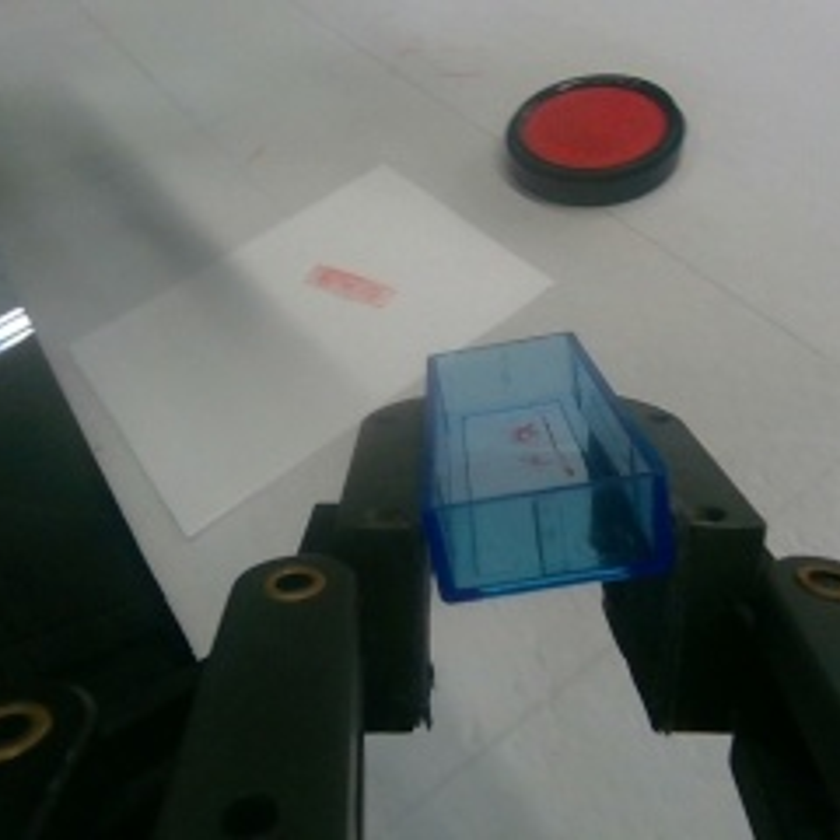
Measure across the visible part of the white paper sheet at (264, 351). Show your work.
Real size: about 14.5 cm
Endpoints: (128, 442), (460, 221)
Size in pixels = sqrt((460 - 128)^2 + (442 - 221)^2) = 399 px
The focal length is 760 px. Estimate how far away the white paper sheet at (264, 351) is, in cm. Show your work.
Distance from the camera = focal length * real size / size in pixels = 760 * 14.5 / 399 = 27.6 cm
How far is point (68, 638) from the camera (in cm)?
22.1
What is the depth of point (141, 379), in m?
0.269
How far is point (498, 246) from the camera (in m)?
0.283
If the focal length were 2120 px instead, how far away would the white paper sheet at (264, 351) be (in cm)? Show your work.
Distance from the camera = focal length * real size / size in pixels = 2120 * 14.5 / 399 = 77.0 cm
